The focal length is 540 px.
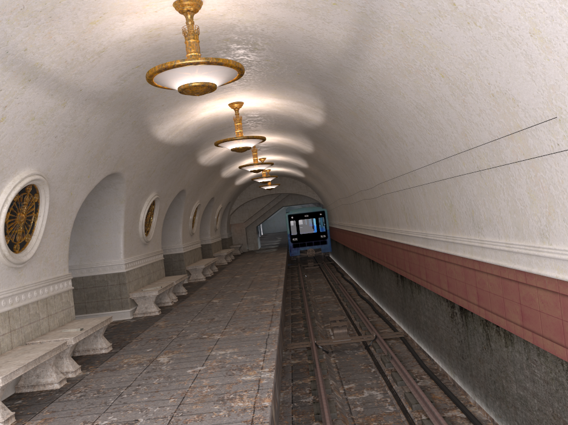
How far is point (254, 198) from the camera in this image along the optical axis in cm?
2980

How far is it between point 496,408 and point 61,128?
6.33 m

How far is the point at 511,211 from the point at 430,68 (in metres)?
1.53

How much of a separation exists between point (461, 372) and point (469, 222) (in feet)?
8.75

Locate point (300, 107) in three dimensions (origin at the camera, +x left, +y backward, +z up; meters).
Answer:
(-0.30, -10.23, 2.01)

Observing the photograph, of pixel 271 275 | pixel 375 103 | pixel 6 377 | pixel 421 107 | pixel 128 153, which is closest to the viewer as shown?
pixel 6 377

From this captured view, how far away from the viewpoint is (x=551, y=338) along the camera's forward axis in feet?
15.0

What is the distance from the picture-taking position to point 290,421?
23.6 feet

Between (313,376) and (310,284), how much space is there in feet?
42.8

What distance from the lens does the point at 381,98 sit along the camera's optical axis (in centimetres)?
696

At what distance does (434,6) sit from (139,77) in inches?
171

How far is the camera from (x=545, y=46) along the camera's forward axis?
11.0 feet

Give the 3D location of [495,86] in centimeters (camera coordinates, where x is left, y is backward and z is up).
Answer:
(-167, -425, 99)

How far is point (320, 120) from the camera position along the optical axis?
10663mm

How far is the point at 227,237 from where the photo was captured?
2901 centimetres

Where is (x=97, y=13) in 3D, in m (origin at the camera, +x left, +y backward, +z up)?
(1.79, -5.15, 1.92)

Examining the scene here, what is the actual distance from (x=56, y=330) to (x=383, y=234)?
290 inches

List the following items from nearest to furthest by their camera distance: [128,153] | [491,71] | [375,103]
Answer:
[491,71]
[375,103]
[128,153]

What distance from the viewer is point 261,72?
8.20 metres

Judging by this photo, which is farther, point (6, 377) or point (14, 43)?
point (6, 377)

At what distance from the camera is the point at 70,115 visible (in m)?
6.72

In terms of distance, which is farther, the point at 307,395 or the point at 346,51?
the point at 307,395

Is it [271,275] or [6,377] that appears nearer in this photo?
[6,377]
